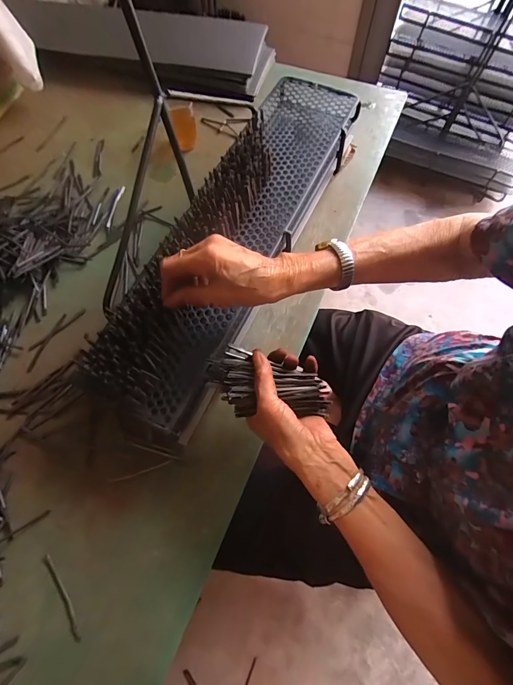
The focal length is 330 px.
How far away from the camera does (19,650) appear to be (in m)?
0.359

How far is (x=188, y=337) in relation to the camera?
0.408 metres

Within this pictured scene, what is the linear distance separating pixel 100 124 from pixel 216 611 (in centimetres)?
116.9

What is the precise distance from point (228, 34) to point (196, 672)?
1474mm

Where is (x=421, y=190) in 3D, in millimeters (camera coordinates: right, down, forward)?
(679, -627, 1358)

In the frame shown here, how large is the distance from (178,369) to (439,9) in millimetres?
1721

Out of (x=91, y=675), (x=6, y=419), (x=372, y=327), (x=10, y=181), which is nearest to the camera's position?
(x=91, y=675)

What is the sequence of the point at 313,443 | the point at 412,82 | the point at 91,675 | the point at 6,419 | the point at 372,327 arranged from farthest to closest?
the point at 412,82 → the point at 372,327 → the point at 6,419 → the point at 91,675 → the point at 313,443

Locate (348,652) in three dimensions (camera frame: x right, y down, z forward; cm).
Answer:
(22.9, 77.2, 82.2)

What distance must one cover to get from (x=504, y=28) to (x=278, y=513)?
1.616 meters

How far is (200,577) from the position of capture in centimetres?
37.1

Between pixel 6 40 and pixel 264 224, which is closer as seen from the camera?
pixel 264 224

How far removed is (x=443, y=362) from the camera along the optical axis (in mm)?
403

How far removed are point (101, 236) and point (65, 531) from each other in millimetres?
450

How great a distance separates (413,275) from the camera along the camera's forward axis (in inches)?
15.51

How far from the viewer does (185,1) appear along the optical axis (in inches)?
44.80

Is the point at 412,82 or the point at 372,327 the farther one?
the point at 412,82

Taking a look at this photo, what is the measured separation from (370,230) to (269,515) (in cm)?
120.6

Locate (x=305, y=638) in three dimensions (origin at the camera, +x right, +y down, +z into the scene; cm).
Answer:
(12.5, 75.0, 83.5)

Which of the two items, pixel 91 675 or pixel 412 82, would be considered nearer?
pixel 91 675

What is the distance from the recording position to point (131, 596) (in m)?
0.371

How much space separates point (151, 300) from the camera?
0.392m

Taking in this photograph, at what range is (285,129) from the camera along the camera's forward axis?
1.767ft
